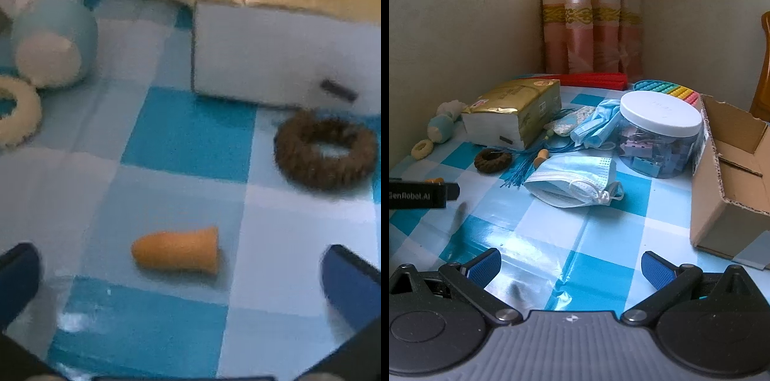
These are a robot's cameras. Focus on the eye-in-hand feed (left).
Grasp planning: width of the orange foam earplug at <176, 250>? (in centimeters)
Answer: My estimate is 1.6 centimeters.
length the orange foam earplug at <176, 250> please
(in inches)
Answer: Estimated 1.2 inches.
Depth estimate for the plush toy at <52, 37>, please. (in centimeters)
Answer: Depth: 21.3 centimeters.
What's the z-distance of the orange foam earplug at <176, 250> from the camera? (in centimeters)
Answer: About 16.1 centimeters.
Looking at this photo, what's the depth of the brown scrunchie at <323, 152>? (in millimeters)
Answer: About 208 millimeters.
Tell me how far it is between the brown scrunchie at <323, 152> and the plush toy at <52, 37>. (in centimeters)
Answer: 13.7 centimeters or so.
